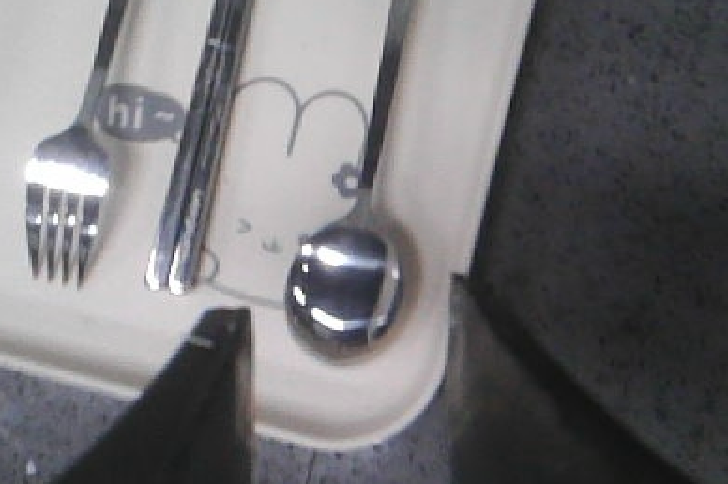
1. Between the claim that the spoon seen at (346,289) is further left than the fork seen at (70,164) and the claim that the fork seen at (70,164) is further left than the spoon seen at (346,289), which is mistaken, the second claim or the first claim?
the first claim
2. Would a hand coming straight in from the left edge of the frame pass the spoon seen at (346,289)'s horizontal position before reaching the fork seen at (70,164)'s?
no
